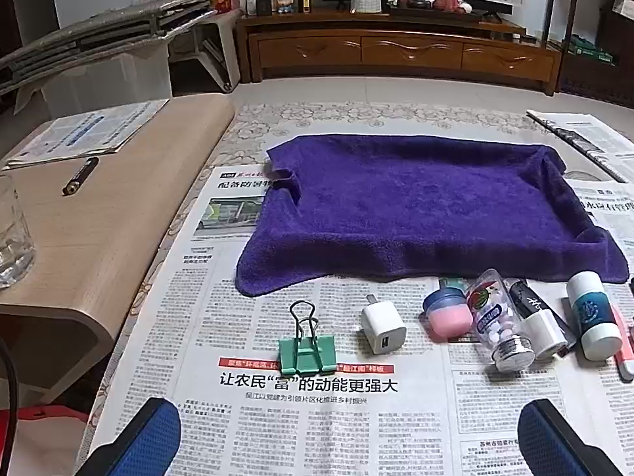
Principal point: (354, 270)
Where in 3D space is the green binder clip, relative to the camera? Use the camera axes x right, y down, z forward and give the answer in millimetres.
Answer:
(-32, 46, 292)
